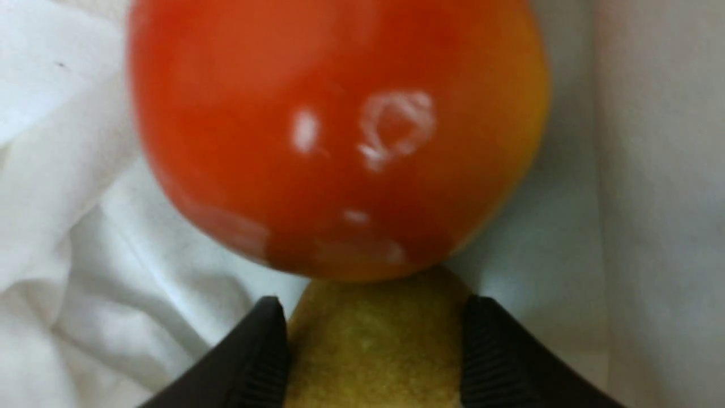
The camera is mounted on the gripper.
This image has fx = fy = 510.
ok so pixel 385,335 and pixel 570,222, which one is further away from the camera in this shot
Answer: pixel 570,222
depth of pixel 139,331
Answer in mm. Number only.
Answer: 147
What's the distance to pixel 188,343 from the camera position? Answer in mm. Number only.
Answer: 149
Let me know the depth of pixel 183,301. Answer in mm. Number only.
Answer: 144
